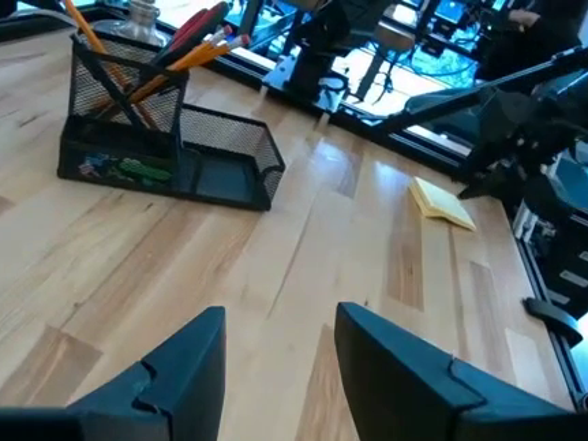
### Would you say the green block at (127, 169) is less than 72 centimeters from the gripper's fingertips? Answer yes or no.
Yes

